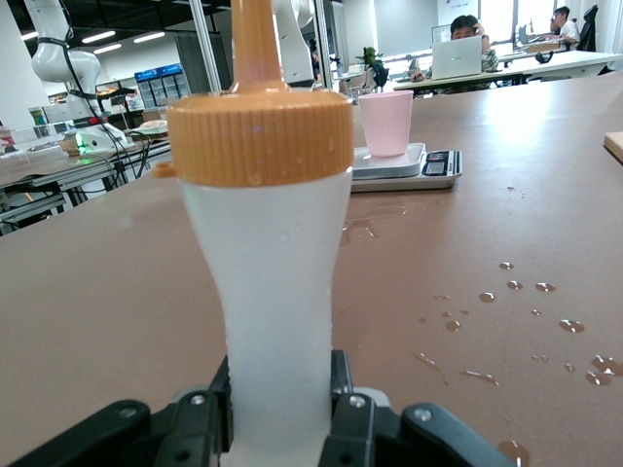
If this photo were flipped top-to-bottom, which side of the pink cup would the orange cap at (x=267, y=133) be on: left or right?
left
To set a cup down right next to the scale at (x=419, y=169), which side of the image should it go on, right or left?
right
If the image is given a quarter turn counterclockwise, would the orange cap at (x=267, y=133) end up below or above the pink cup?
below
